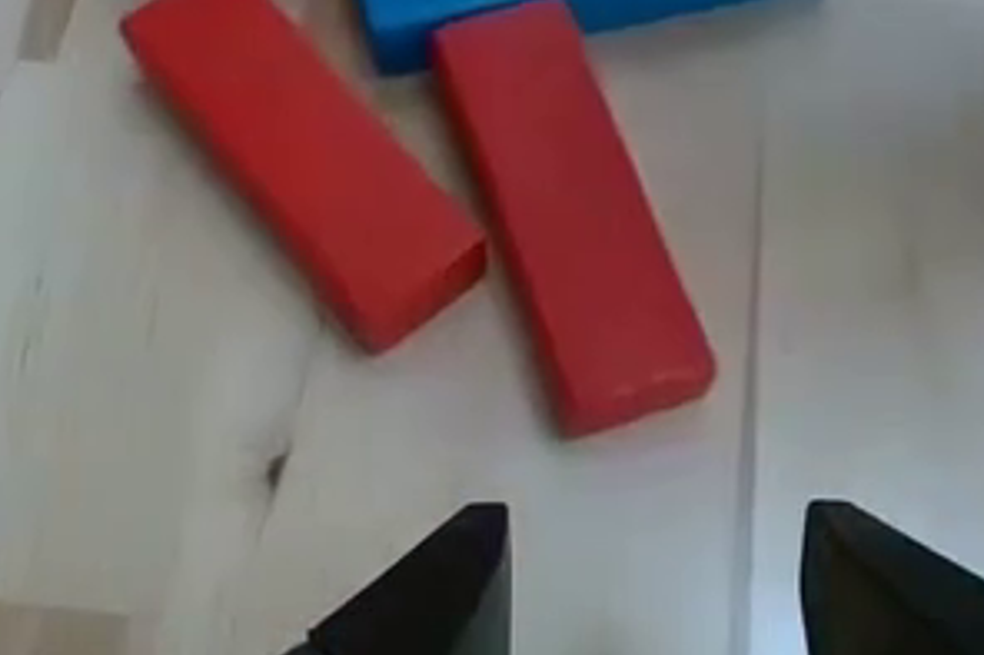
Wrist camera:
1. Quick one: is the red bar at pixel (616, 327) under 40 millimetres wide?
Yes
